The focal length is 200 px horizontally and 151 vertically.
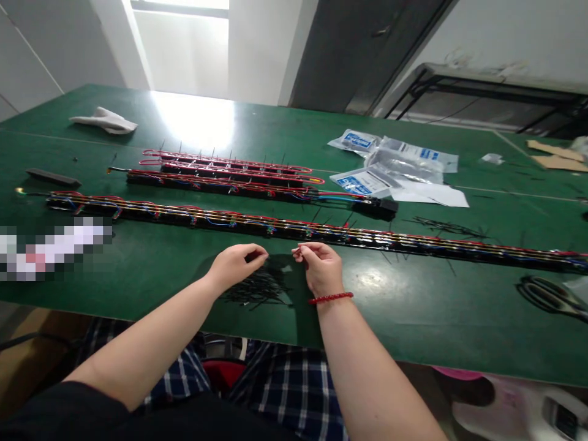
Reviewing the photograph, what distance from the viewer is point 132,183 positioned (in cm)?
45.9

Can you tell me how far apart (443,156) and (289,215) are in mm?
752

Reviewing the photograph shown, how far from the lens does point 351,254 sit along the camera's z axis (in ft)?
1.578

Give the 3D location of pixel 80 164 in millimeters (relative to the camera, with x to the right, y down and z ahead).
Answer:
(-645, -232, 459)

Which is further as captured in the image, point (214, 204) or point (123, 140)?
point (123, 140)

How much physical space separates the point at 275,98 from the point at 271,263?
3149mm

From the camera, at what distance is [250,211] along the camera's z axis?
19.42 inches

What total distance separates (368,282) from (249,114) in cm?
98.3

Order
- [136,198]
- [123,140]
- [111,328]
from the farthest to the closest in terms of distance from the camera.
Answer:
[123,140] > [136,198] > [111,328]

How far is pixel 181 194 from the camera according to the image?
0.477 metres

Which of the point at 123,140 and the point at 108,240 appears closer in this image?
the point at 108,240

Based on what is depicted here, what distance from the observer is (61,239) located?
0.300m

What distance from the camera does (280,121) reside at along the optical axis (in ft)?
2.939

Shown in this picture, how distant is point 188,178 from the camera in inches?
18.89

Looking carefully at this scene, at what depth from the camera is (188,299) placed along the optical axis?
25.5 centimetres

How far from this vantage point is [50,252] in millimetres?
286

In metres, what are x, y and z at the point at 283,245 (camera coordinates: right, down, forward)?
(-0.024, 0.074, 0.445)

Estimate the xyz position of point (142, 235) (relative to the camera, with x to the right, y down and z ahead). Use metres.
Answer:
(-0.332, 0.045, 0.371)

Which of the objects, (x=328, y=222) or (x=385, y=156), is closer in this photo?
(x=328, y=222)

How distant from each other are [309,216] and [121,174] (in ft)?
1.839

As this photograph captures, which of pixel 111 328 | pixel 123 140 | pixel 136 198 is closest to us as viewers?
pixel 111 328

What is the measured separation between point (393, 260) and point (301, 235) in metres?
0.210

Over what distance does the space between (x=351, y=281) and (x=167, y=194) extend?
51.5cm
